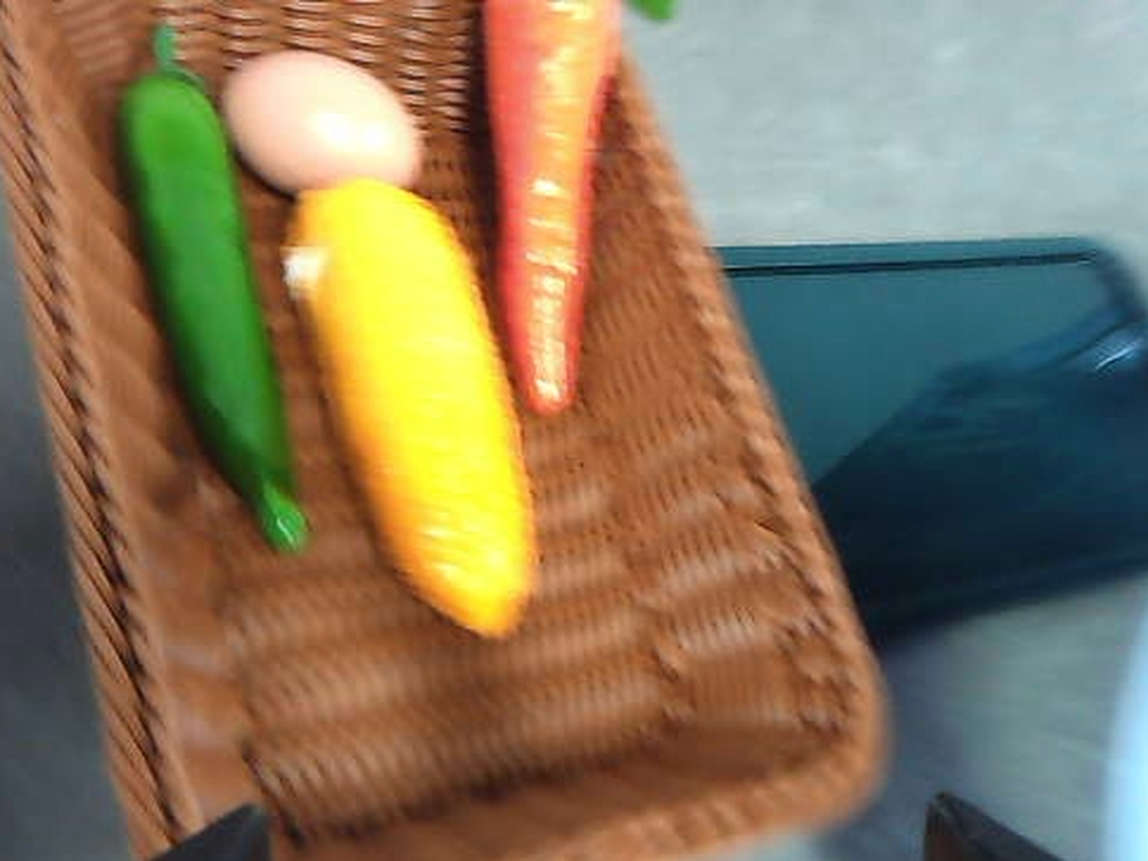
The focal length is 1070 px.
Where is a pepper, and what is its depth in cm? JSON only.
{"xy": [202, 285], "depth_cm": 30.5}
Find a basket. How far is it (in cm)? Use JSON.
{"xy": [776, 715], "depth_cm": 31.9}
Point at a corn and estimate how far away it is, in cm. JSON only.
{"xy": [416, 404], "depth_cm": 29.7}
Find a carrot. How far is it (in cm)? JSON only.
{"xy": [544, 193], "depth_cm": 34.7}
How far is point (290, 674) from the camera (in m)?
0.303
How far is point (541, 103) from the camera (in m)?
0.342
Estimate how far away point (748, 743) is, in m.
0.315
